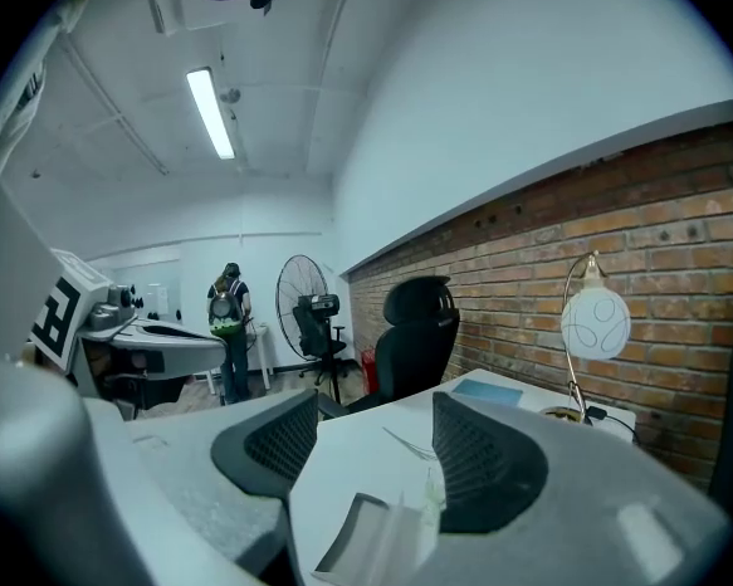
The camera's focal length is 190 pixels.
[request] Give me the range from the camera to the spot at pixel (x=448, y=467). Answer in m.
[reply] approx. 0.067 metres
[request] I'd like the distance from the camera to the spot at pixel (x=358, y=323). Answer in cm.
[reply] approx. 257.8 centimetres
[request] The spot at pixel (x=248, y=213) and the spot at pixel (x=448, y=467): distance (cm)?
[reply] approx. 348.9 centimetres
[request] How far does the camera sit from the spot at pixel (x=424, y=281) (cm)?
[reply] approx. 62.8 centimetres
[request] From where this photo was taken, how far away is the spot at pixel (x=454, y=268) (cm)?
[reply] approx. 91.0 centimetres
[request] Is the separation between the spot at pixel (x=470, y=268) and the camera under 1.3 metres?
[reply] yes
